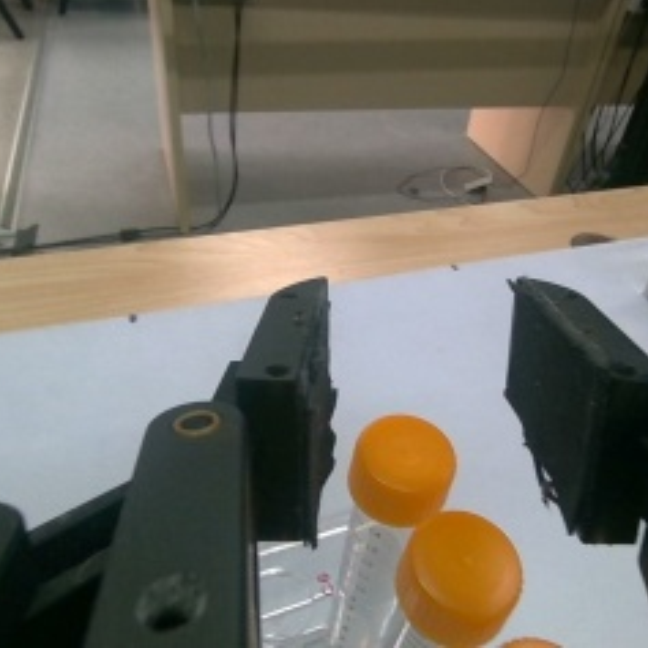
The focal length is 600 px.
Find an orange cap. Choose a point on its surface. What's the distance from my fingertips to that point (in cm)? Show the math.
Where the fingertips would meet: pixel (412, 330), depth: about 11.2 cm
Orange cap: pixel (460, 570), depth: about 10.0 cm
Ahead = object depth - fingertip depth = 10.0 - 11.2 = -1.2 cm
Right of the fingertips: about 0.7 cm
Down from the fingertips: about 4.0 cm
Total distance = sqrt(ahead^2 + right^2 + down^2) = sqrt((-1.2)^2 + 0.7^2 + 4.0^2) = 4.2 cm
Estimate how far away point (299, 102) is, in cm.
145.6
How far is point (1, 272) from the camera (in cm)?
36.8
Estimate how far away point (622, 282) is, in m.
0.394
